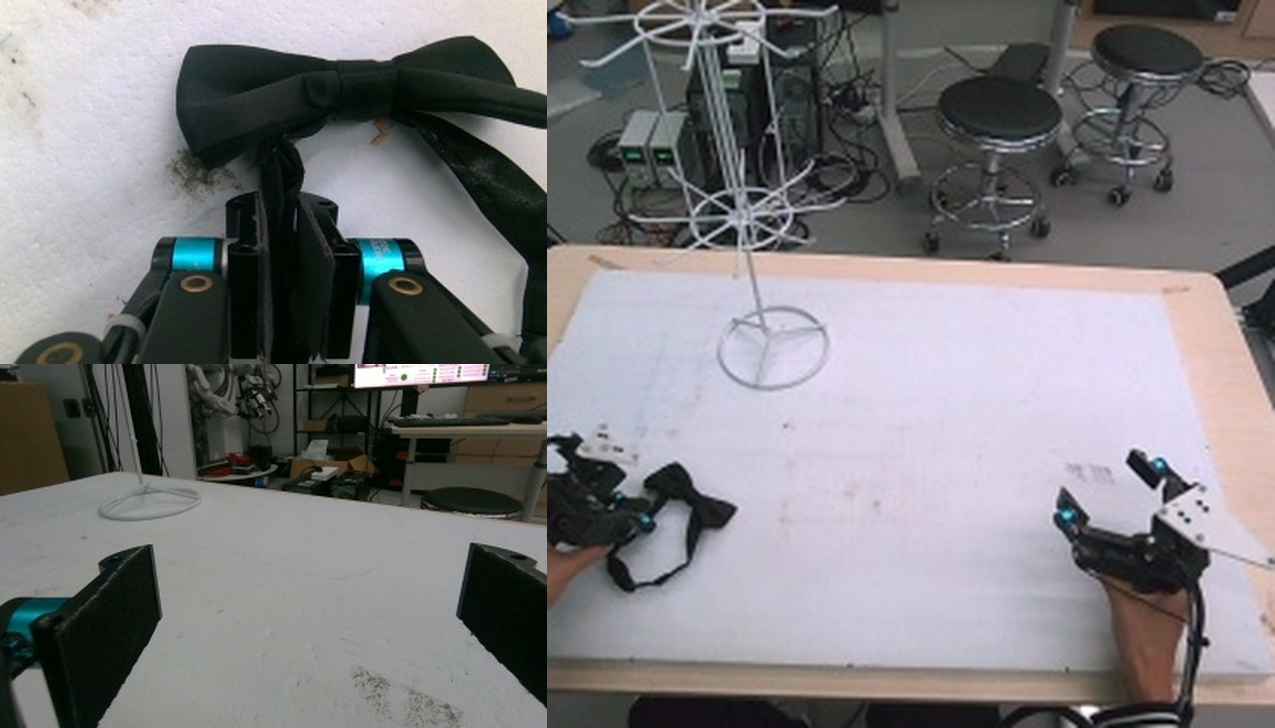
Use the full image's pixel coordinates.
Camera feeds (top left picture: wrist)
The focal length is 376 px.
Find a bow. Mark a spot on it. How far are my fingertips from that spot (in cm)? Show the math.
Where the fingertips would meet: at (273, 231), depth: about 11.4 cm
Bow: at (357, 82), depth: about 10.4 cm
Ahead = object depth - fingertip depth = 10.4 - 11.4 = -1.0 cm
Right of the fingertips: about 2.3 cm
Down from the fingertips: about -4.2 cm
Total distance = sqrt(ahead^2 + right^2 + down^2) = sqrt((-1.0)^2 + 2.3^2 + (-4.2)^2) = 4.9 cm
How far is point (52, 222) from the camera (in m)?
0.116
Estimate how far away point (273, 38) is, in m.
0.126
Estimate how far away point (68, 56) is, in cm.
12.6
